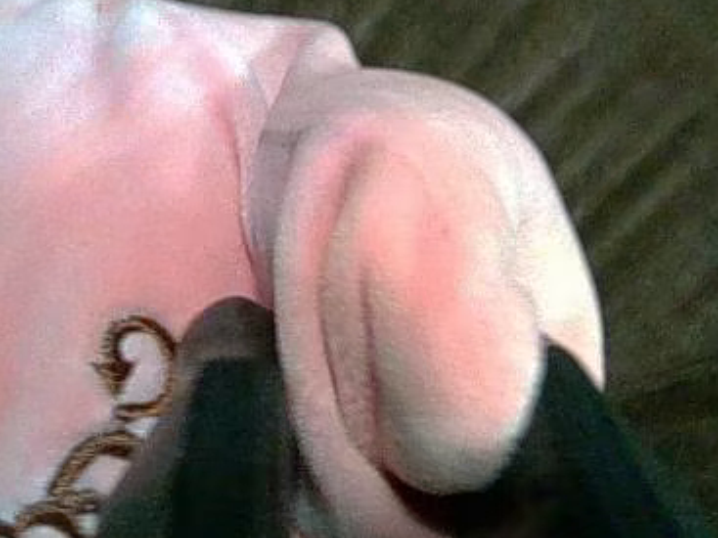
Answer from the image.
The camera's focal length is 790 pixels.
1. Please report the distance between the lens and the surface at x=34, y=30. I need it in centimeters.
Maybe 14.3 centimetres.
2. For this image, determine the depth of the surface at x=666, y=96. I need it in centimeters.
Depth: 44.0 centimetres.
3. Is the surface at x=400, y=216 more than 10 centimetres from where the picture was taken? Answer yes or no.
No.
